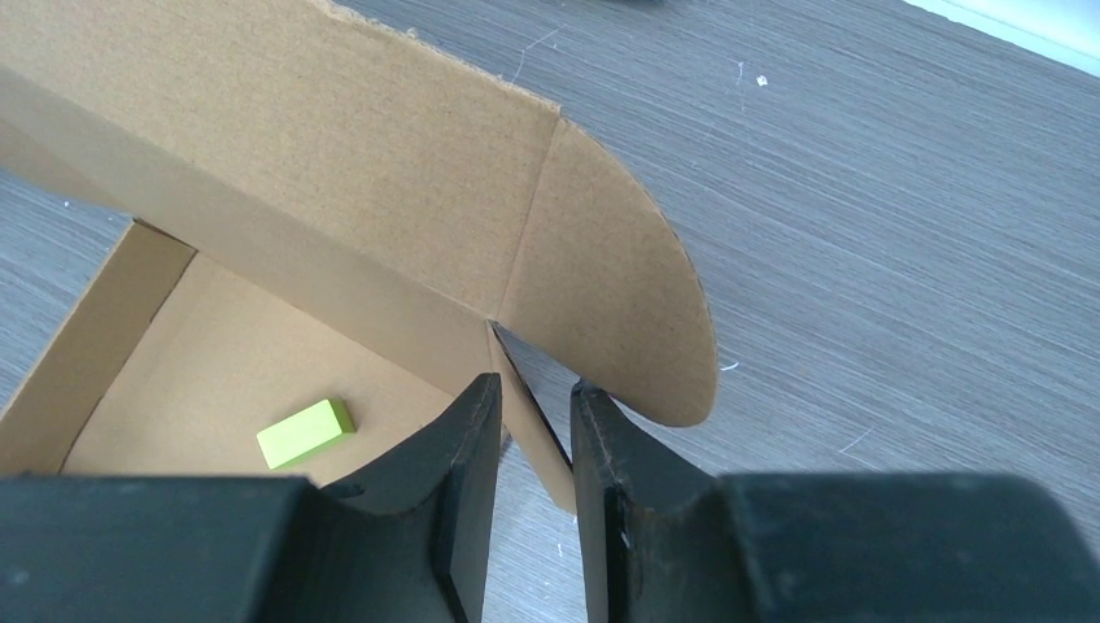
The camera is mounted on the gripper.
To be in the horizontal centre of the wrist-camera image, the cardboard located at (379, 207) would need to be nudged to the right.
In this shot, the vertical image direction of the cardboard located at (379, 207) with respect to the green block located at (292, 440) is up.
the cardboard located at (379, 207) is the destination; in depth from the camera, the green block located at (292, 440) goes closer
